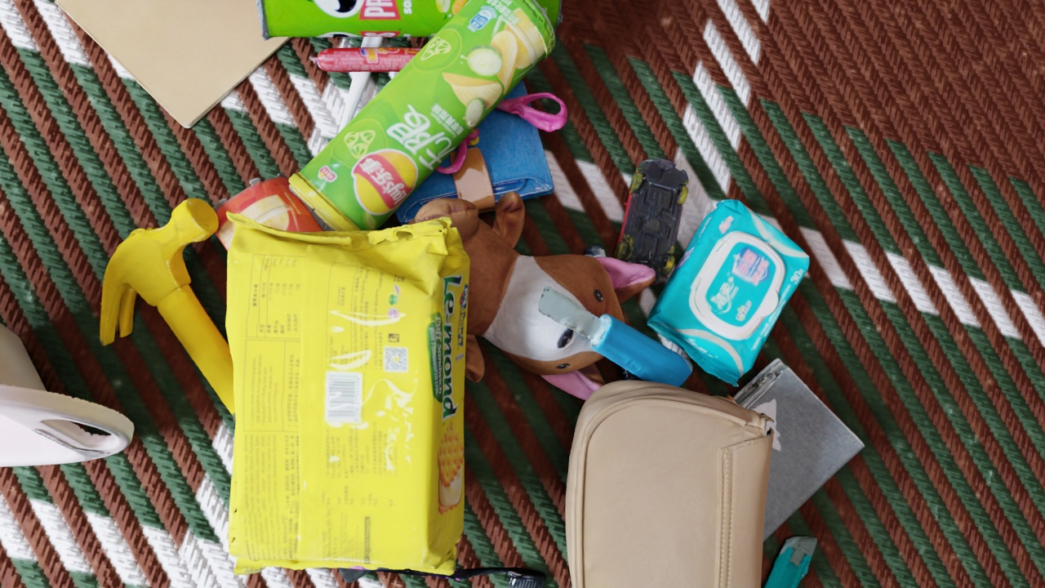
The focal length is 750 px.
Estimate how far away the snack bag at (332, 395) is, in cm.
49.2
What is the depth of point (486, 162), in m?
0.594
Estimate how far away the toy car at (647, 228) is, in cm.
63.0
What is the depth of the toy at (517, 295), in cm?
56.4
